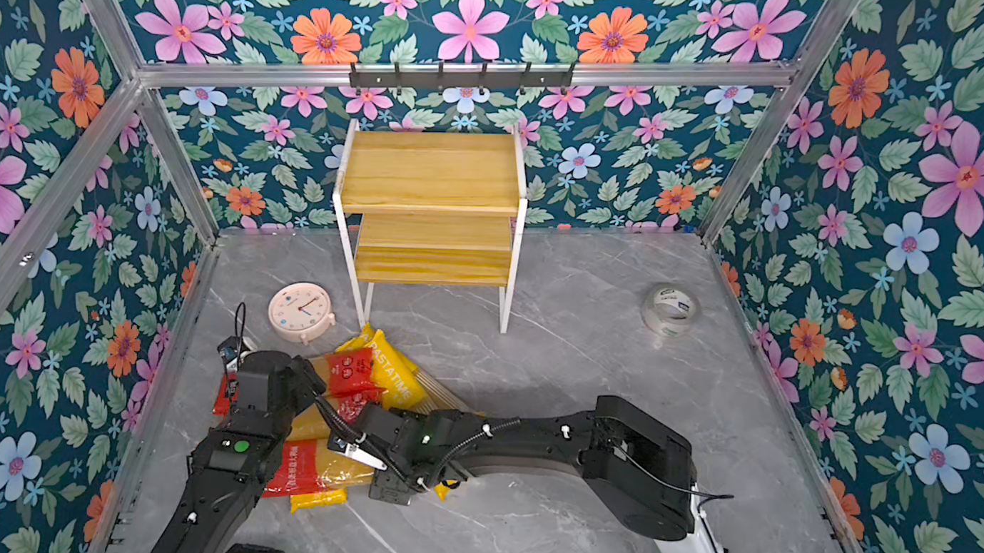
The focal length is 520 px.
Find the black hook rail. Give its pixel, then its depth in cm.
(397, 78), 94.1 cm
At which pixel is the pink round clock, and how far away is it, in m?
(302, 312), 1.057 m
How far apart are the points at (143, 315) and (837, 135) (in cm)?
129.7
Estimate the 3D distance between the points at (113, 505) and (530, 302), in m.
0.855
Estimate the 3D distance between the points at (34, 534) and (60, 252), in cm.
41.2
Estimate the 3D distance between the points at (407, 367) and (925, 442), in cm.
77.8
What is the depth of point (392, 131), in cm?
106.3
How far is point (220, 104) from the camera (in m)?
1.011
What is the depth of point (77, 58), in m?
0.828
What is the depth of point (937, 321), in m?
0.716
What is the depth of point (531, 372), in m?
1.001
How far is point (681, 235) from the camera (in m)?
1.241
